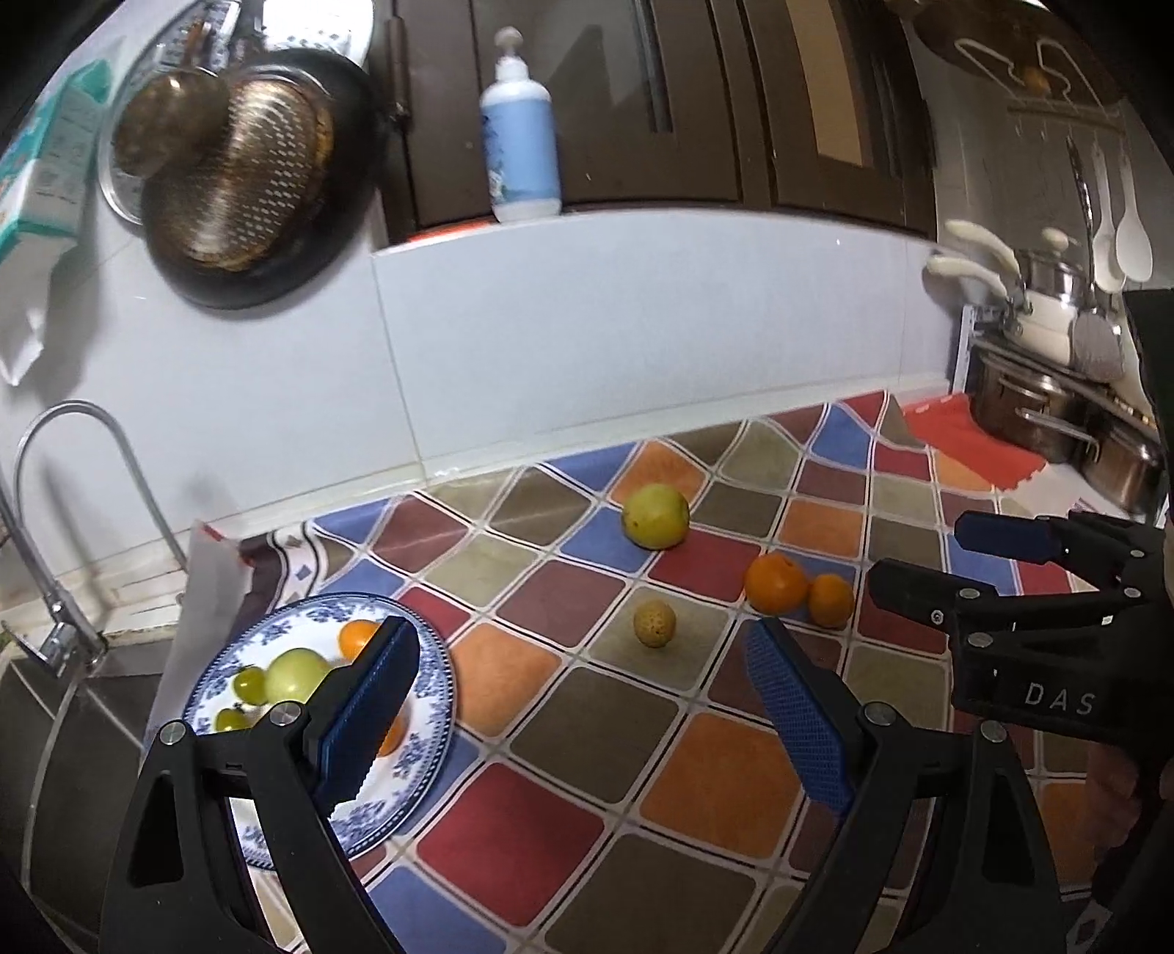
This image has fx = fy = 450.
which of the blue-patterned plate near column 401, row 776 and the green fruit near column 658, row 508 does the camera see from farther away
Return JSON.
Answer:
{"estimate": "green fruit"}
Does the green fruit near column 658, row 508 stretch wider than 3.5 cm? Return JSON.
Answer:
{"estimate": true}
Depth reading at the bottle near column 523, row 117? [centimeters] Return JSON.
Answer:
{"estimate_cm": 26}
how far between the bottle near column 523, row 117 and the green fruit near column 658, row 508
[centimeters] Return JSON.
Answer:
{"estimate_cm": 32}
